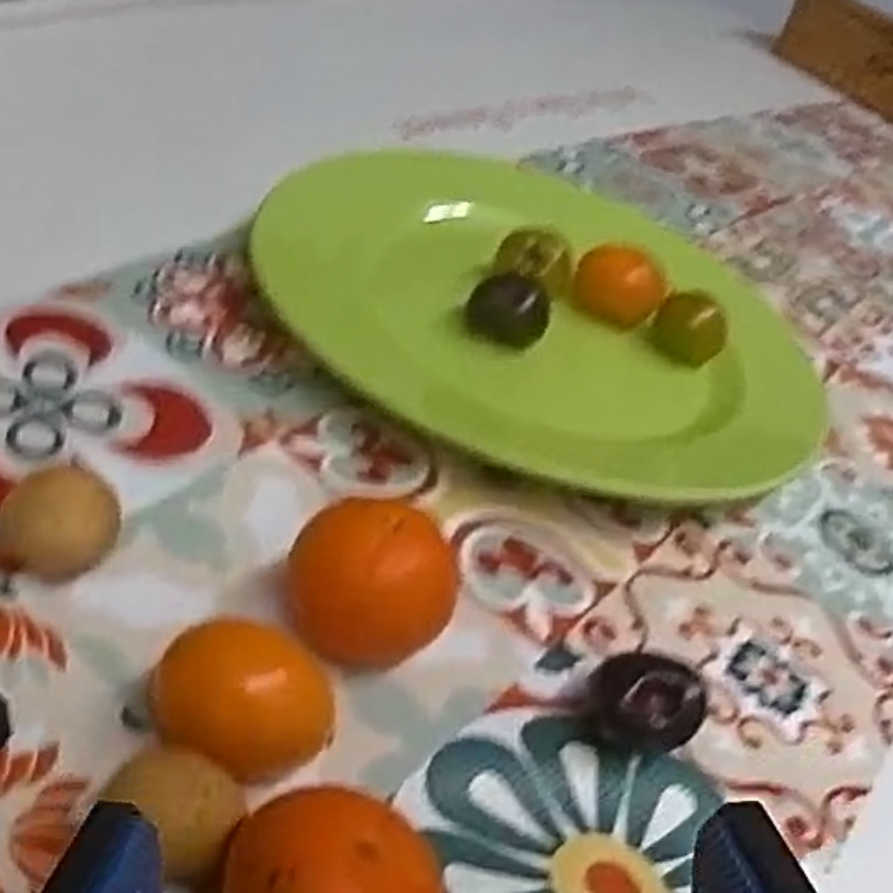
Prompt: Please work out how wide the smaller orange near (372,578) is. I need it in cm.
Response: The smaller orange near (372,578): about 3.8 centimeters.

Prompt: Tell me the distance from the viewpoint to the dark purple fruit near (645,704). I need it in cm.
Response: It's roughly 22.8 centimeters from the lens.

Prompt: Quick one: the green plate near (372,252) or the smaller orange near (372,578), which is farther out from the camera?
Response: My answer is the green plate.

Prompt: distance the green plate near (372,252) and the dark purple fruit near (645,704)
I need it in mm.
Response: Roughly 215 millimeters in a straight line.

